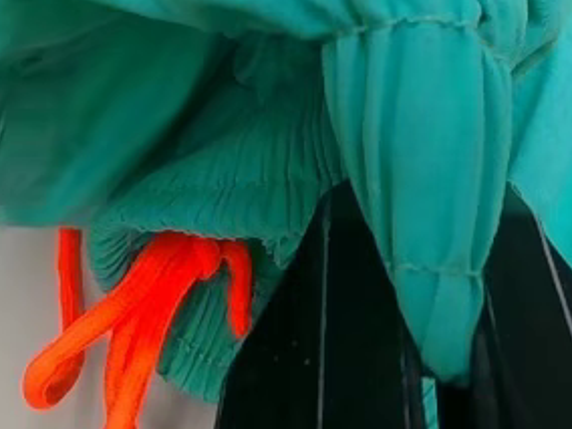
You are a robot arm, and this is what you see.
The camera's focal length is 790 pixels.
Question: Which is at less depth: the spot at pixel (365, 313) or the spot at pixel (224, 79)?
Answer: The spot at pixel (365, 313), by the look of it.

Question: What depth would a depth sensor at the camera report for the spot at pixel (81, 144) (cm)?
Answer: About 12.0 centimeters.

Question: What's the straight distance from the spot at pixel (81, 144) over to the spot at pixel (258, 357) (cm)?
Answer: Roughly 6.7 centimeters in a straight line.

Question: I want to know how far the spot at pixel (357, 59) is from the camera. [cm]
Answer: 7.0 centimeters or so.

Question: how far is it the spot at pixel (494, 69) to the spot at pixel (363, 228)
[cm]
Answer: Roughly 1.9 centimeters.

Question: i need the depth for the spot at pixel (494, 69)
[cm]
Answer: Around 6.9 centimeters.

